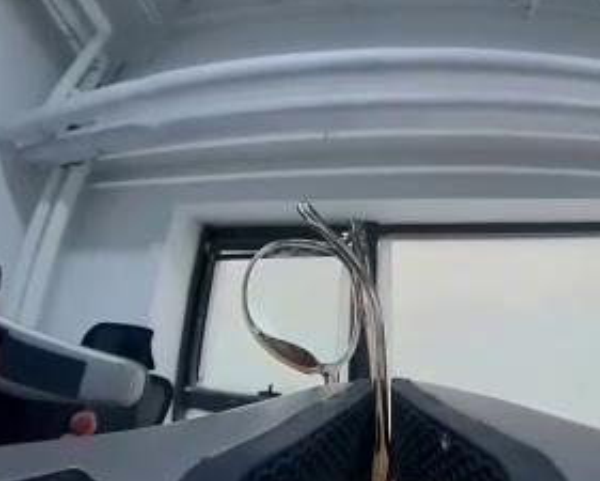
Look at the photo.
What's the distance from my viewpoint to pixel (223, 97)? 117 cm.
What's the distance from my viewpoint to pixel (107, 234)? 173 cm.
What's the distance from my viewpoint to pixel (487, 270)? 141 cm.
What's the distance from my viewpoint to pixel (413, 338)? 142 cm.
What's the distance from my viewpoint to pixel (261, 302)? 167 cm.
